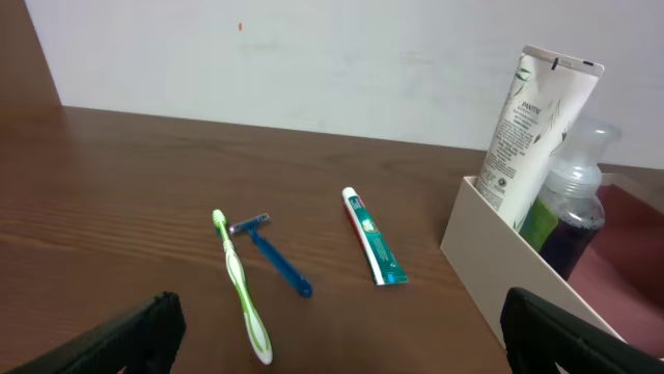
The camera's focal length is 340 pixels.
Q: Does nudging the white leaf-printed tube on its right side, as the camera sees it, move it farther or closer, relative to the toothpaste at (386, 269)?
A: closer
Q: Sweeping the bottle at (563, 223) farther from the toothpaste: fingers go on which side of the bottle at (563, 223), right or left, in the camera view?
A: left
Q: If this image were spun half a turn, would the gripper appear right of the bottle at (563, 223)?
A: yes
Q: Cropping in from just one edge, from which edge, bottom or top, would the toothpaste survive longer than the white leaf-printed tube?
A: top
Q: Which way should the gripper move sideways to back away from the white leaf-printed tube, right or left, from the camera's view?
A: left
